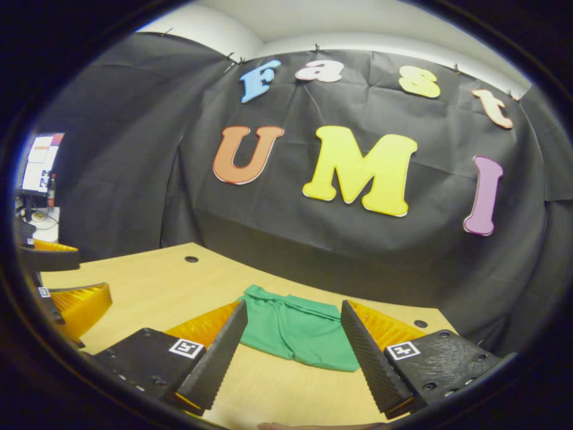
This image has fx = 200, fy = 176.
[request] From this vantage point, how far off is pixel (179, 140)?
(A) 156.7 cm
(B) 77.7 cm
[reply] (B) 77.7 cm
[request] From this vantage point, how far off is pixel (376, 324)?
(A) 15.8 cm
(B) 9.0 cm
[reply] (B) 9.0 cm
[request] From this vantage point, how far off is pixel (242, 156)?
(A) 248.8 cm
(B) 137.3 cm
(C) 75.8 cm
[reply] (C) 75.8 cm
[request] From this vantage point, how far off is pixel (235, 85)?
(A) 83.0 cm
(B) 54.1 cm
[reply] (A) 83.0 cm
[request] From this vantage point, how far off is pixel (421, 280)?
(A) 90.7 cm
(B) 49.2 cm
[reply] (B) 49.2 cm
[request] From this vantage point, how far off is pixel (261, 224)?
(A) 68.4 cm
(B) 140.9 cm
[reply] (A) 68.4 cm
